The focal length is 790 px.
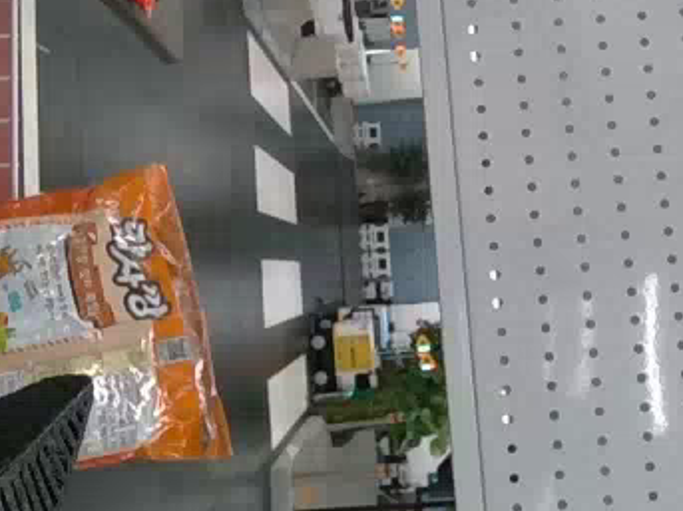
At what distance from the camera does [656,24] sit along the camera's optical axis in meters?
0.432

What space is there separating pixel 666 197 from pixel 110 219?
30.9 cm

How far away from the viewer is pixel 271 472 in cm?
574.9

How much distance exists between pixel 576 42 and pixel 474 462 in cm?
24.4

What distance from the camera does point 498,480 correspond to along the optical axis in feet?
1.426

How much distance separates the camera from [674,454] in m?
0.423

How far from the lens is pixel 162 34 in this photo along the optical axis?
68.91 inches

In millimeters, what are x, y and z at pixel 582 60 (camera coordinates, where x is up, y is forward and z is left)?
(113, 437, -139)

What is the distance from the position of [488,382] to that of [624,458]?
8.3 centimetres

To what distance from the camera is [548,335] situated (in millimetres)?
434

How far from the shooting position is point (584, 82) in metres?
0.436

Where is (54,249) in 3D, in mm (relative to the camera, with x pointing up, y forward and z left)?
(4, 422, 149)

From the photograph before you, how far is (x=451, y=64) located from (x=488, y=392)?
18.8cm

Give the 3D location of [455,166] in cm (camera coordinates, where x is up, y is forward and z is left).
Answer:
(5.2, 44.3, -6.5)

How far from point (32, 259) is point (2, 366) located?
0.181ft

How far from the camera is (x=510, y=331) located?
1.431ft

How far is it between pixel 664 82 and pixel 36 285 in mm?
358

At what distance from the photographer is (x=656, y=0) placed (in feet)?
1.420
